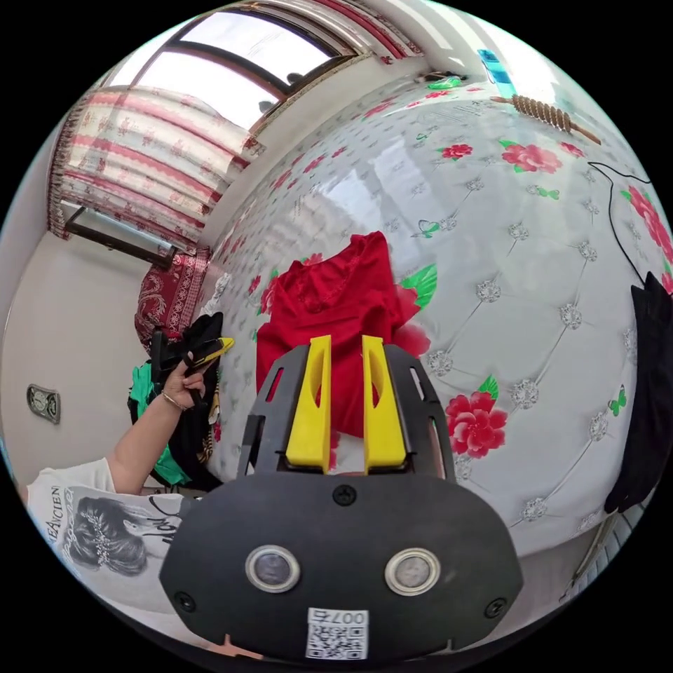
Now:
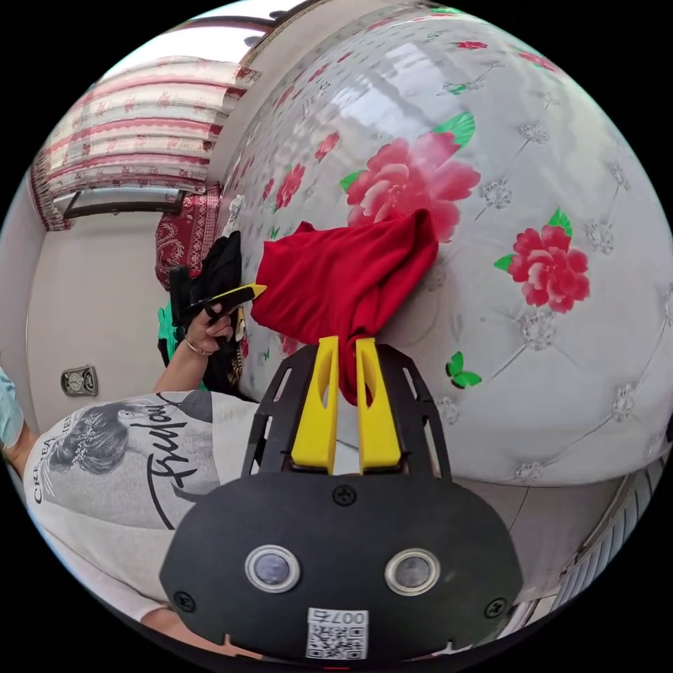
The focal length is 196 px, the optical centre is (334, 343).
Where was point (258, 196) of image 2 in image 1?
[244, 287]
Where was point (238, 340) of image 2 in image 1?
[210, 423]
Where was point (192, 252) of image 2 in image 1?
[173, 312]
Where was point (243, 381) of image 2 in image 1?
[213, 462]
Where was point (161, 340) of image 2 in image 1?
[132, 400]
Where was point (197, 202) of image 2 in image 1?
[186, 262]
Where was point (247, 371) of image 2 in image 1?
[218, 456]
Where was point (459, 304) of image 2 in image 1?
hidden
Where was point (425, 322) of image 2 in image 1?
hidden
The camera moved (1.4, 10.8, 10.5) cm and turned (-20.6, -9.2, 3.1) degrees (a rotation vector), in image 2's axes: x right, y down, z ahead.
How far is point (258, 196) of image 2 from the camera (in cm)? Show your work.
Same point in image 1: (244, 287)
Lens distortion: too large to triangulate
Depth: about 76.4 cm
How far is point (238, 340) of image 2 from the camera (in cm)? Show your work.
Same point in image 1: (210, 423)
Lens distortion: too large to triangulate
Depth: about 87.2 cm
